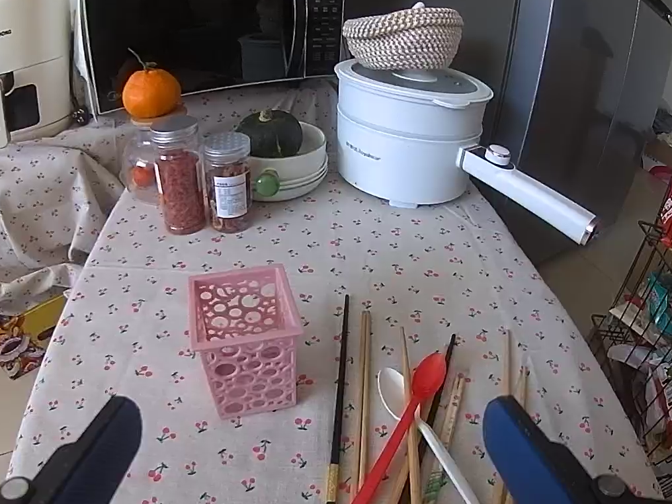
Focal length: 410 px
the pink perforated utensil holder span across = 0.071 meters
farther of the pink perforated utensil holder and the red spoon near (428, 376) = The red spoon
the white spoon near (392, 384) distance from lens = 0.350 meters
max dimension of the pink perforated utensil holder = 0.118 meters
